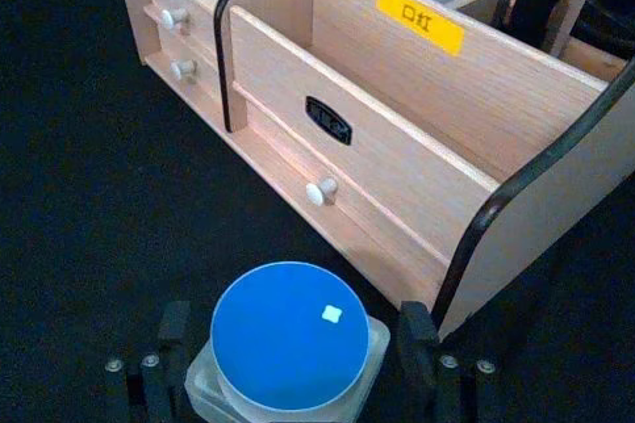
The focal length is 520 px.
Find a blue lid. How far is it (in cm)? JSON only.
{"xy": [291, 325], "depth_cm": 17.2}
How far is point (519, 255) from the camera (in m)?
0.222
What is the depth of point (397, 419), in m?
0.208
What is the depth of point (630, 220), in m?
0.266
